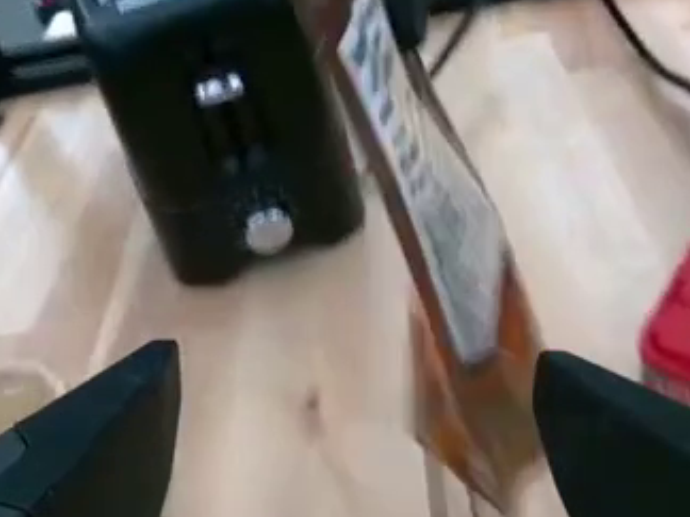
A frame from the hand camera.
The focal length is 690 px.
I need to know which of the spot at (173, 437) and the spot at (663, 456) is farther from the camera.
The spot at (173, 437).

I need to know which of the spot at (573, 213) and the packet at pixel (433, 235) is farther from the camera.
The spot at (573, 213).

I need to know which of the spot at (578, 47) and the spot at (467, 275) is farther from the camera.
The spot at (578, 47).

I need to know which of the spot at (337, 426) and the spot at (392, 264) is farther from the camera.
The spot at (392, 264).

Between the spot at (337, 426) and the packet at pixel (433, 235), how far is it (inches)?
8.6 inches.

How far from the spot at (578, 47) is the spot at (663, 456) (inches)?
19.6 inches.

